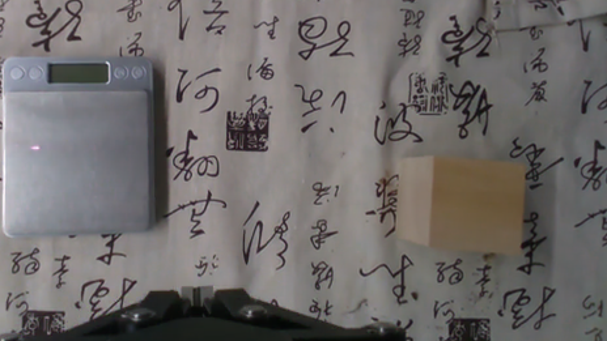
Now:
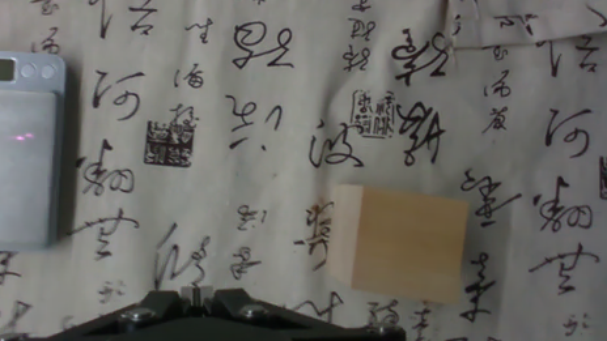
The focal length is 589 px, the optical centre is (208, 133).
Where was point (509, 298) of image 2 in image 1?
[558, 250]
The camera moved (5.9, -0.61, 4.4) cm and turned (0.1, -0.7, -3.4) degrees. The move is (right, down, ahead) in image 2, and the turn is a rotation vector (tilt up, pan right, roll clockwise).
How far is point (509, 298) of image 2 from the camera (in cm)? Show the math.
In image 1: (558, 250)
Lens distortion: small
Without the rotation = (558, 250) rotated by (-0.1, 0.7, 3.4) degrees = (560, 273)
Disparity in x = 560 − 509 = 51 px
Pixels from centre = 560 − 208 = 352 px
Depth = (focal length × move right − pixels from centre × move ahead) ÷ disparity = (589 × 5.9 − 352 × 4.4) ÷ 51 = (3475.1 − 1548.8) ÷ 51 = 1926.3 ÷ 51 = 37.8 cm
